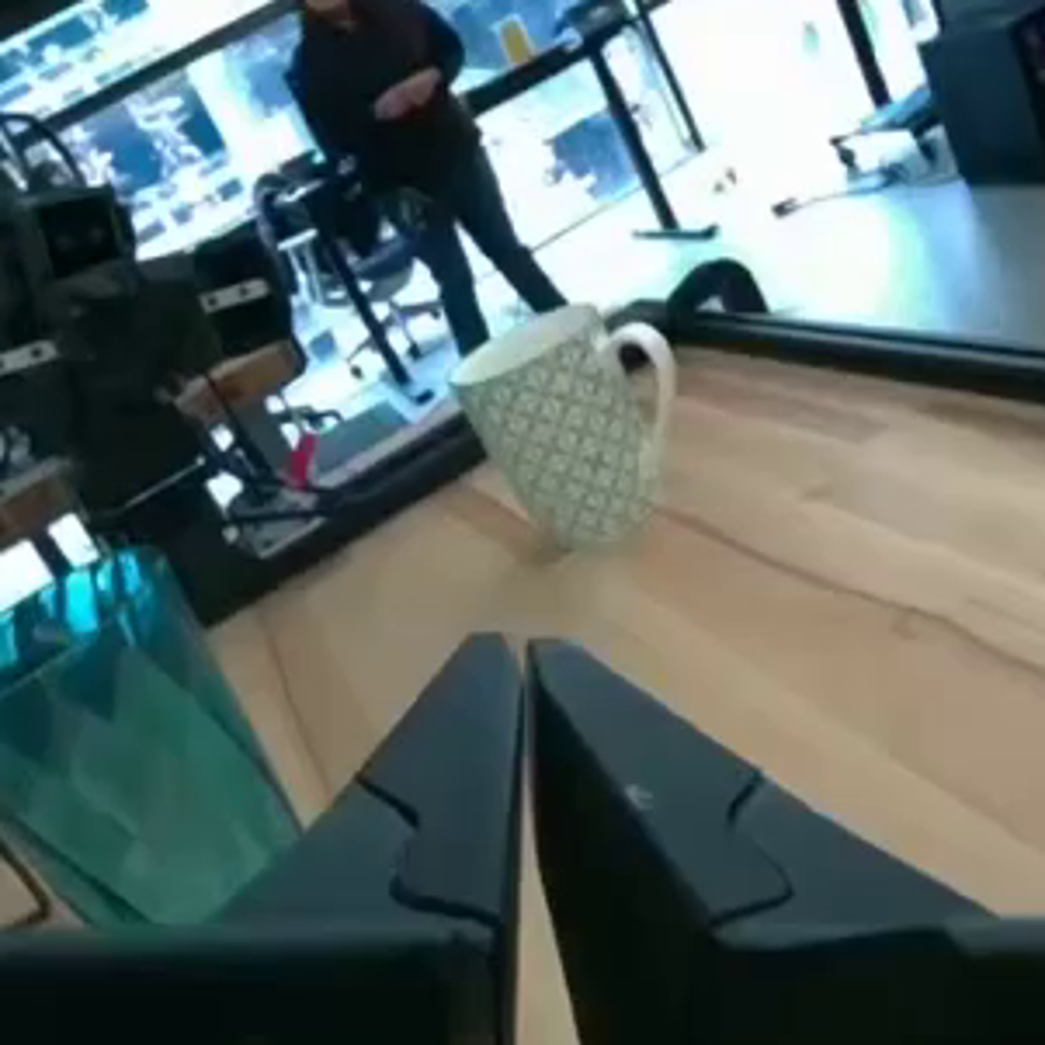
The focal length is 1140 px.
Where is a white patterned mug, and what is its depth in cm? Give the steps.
Position in the image: (571, 439)
Edge pixels: (534, 321), (644, 518)
Size in the image = √((644 − 534)² + (518 − 321)²) = 226 px
Physical size ≈ 11.9 cm
Depth = focal length × physical size ÷ size in the image = 1140 × 11.9 ÷ 226 = 60.0 cm
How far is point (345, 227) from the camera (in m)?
4.622
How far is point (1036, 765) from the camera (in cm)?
32.1
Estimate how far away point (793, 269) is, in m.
3.804
